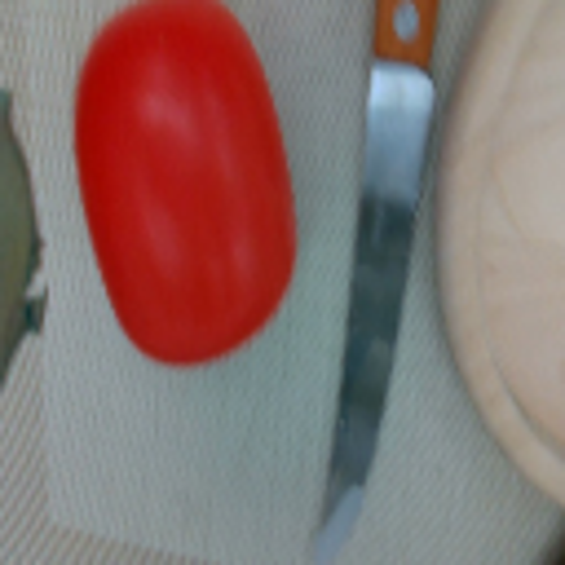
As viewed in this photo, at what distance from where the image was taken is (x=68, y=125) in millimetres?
159

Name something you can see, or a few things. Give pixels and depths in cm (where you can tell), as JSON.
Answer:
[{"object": "knife", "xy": [381, 289]}, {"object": "placemat", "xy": [156, 452]}, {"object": "red tomato", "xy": [183, 178], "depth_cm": 12.8}]

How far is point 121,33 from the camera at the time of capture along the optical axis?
12.7cm
